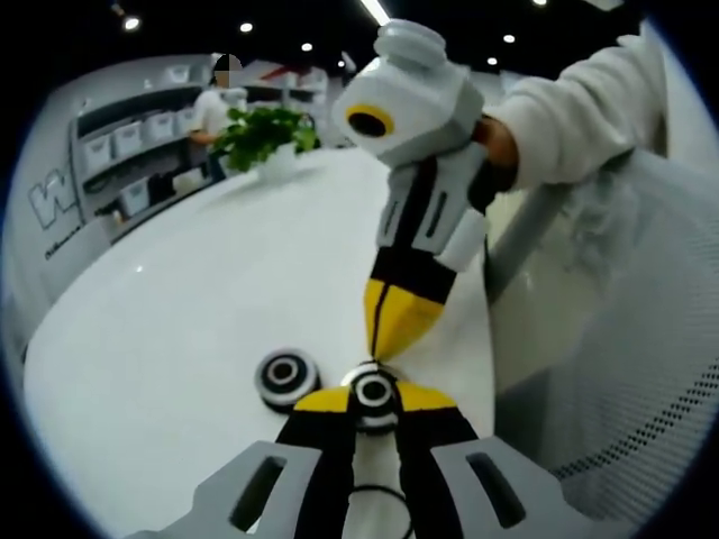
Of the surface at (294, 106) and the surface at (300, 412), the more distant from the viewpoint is the surface at (294, 106).
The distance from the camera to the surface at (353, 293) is 22.6 centimetres.
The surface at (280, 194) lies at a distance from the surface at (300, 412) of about 60.0 centimetres.
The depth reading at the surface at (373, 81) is 8.6 centimetres.
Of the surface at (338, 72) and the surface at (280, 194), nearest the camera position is the surface at (280, 194).
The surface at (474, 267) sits 24.8 centimetres from the camera.
